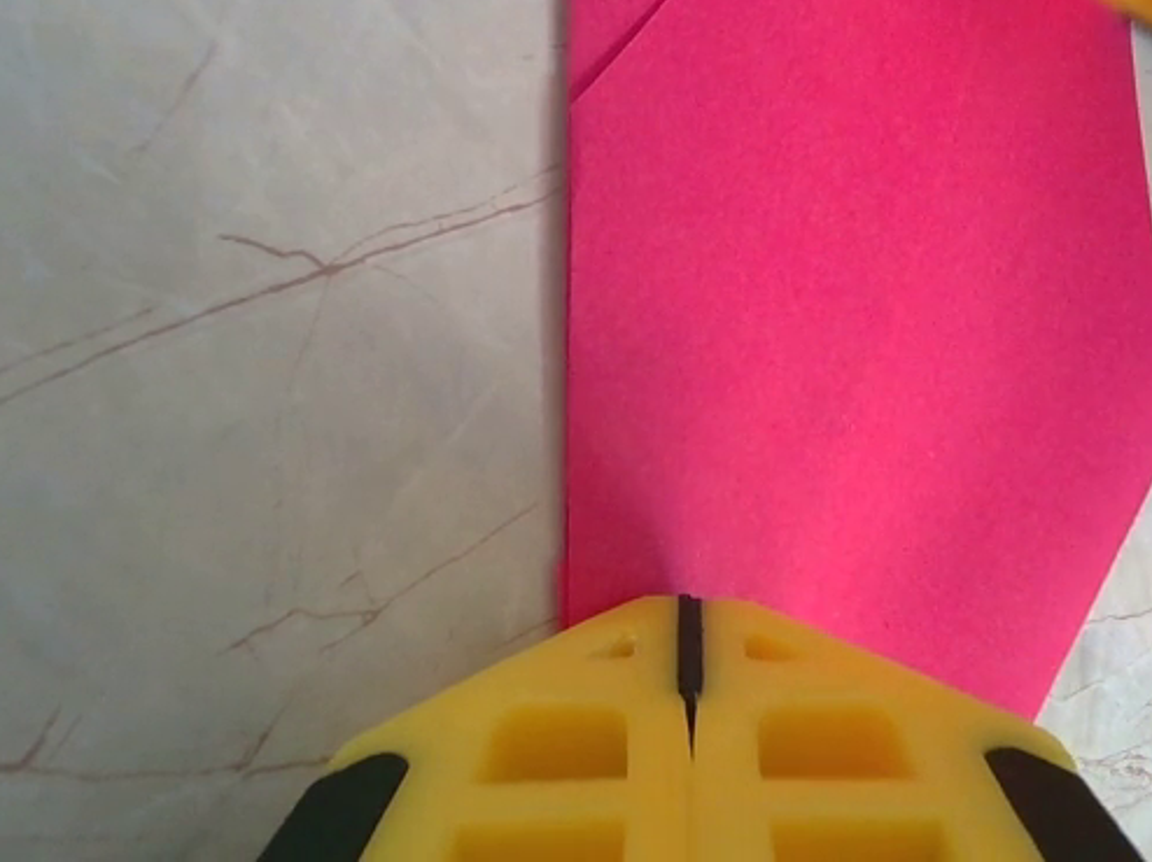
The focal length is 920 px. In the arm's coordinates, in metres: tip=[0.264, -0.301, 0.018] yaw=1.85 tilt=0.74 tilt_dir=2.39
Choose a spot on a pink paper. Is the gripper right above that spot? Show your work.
Pink paper: pixel (875, 406)
Going straight down, the gripper lands at: (669, 638)
Offset right in the image: about 0.029 m
Offset up in the image: about 0.022 m
Image right, in the arm's axes = (cos(yaw), sin(yaw)) = (cos(1.85), sin(1.85)) = (-0.276, 0.961)
Image up, in the arm's axes = (-sin(yaw), cos(yaw)) = (-0.961, -0.276)
Move = offset right * image right + offset up * image up = 0.029 * (-0.276, 0.961) + 0.022 * (-0.961, -0.276) = (-0.029, 0.022) m
New position = tip + move = (0.264, -0.301) + (-0.029, 0.022) = (0.235, -0.279) m
Distance to move = sqrt((-0.029)^2 + 0.022^2) = 0.036 m
Lined up (within 0.02 m)? 0.036 >= 0.02, so no
